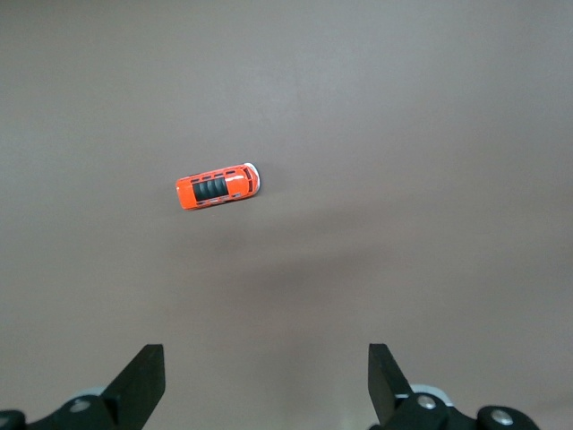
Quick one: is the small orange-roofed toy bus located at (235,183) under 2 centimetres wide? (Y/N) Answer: N
